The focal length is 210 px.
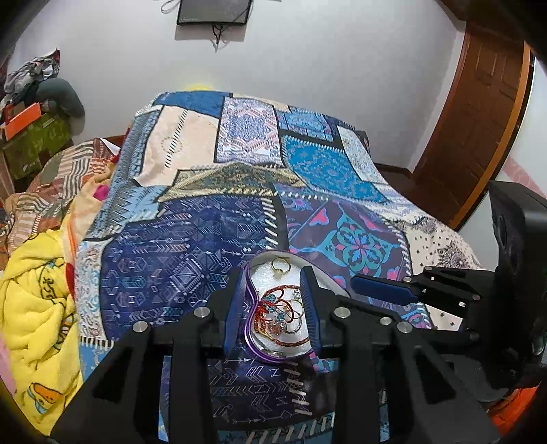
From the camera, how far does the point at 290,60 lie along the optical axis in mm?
1047

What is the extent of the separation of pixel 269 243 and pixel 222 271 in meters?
0.063

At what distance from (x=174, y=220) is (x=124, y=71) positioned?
1360 millimetres

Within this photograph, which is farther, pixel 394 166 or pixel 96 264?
pixel 394 166

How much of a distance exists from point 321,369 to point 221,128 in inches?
22.43

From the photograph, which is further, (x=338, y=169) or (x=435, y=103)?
(x=435, y=103)

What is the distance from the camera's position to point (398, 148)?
68.13 inches

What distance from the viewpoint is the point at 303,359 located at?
0.517 feet

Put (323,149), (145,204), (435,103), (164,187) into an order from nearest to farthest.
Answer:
(145,204) → (164,187) → (323,149) → (435,103)

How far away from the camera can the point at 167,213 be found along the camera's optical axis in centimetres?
22.3

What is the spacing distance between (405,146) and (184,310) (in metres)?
2.260

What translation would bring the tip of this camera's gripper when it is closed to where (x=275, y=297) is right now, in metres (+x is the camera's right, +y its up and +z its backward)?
(0.001, -0.033, -0.045)

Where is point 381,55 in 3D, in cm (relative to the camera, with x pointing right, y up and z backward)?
(79.4, 122.3, -104.0)

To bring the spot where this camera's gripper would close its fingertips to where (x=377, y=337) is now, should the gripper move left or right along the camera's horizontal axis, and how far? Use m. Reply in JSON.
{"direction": "right", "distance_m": 0.038}

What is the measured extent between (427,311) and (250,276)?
262 millimetres

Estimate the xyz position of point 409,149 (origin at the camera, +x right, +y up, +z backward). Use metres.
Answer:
(1.403, 0.729, -1.766)

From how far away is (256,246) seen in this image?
0.736 ft

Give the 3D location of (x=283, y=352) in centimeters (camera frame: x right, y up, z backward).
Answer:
(0.7, -10.5, -14.2)

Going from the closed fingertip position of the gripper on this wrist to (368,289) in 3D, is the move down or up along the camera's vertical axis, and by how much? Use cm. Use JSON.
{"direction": "down", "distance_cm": 2.3}

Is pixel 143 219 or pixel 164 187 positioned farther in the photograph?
pixel 164 187

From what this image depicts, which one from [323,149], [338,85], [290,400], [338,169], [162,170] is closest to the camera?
[290,400]

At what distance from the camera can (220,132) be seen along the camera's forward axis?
51.7 cm

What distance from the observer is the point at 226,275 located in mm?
198

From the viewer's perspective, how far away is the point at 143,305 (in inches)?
5.97

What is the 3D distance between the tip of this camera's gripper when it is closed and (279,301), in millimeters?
56

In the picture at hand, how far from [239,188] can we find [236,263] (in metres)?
0.115

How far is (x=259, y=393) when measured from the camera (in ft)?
0.412
